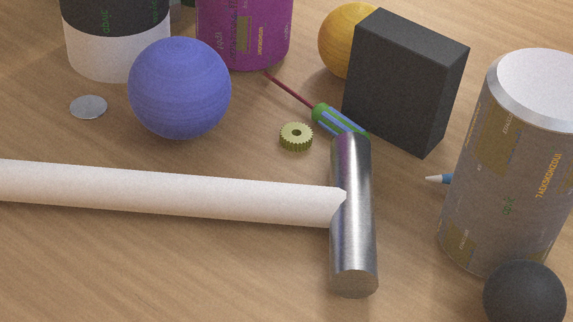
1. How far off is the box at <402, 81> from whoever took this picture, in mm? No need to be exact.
approximately 467 millimetres
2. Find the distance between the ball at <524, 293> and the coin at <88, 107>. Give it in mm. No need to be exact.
approximately 306 millimetres
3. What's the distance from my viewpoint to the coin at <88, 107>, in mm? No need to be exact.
approximately 504 millimetres
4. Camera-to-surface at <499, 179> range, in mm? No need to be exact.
approximately 373 millimetres
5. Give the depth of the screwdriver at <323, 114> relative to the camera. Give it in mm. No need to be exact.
approximately 499 millimetres
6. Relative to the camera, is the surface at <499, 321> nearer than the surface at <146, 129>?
yes
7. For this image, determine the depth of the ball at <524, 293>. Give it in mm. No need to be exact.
approximately 371 millimetres
